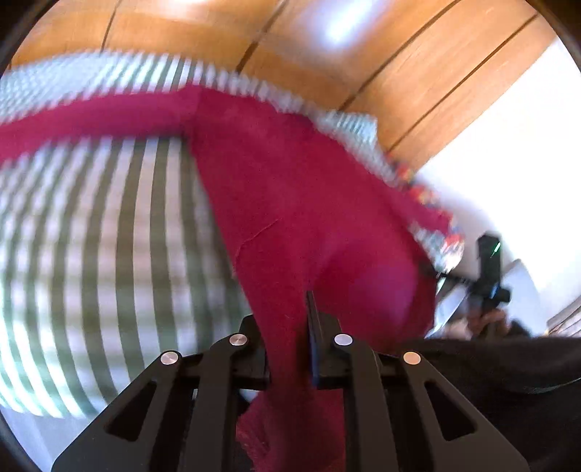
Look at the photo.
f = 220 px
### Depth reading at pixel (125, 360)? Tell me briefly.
Around 94 mm.

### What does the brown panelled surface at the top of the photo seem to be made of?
The brown panelled surface seems to be made of wood.

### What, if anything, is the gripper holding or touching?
The gripper is holding a piece of dark red fabric that appears to be a garment.

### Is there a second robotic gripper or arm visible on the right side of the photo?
Yes, part of another dark robotic device is visible on the right side.

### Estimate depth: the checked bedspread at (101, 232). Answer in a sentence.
It's roughly 122 mm from the lens.

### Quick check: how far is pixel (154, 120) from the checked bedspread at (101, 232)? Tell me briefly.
135 mm

